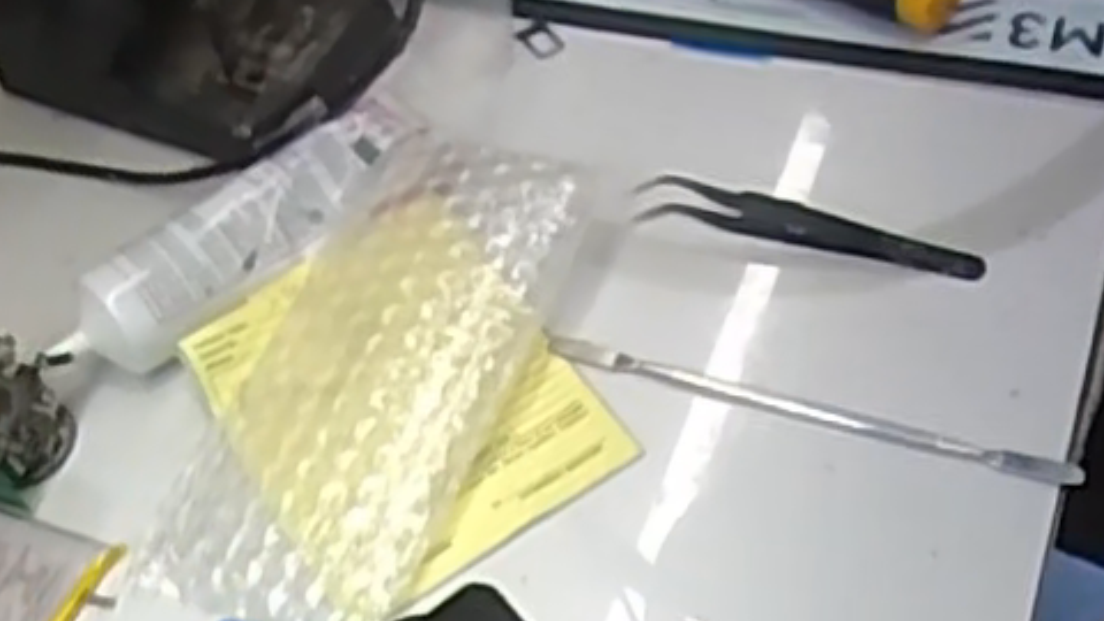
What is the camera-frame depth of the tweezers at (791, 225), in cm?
47.7
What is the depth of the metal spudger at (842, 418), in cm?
44.1
